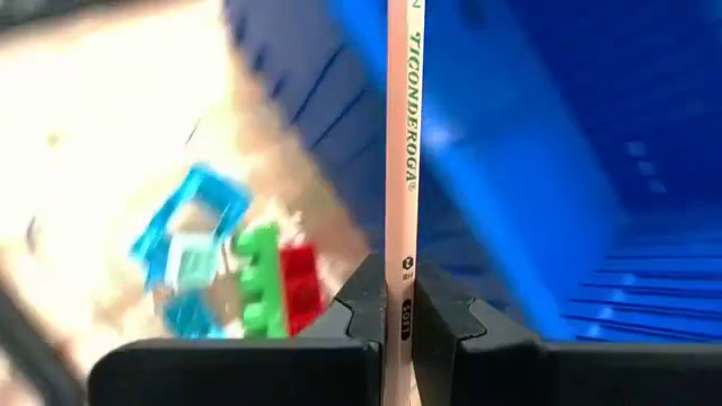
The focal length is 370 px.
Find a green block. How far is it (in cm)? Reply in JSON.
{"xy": [254, 246], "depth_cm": 32.4}
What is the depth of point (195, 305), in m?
0.314
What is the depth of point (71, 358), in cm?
27.7
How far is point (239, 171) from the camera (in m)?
0.349
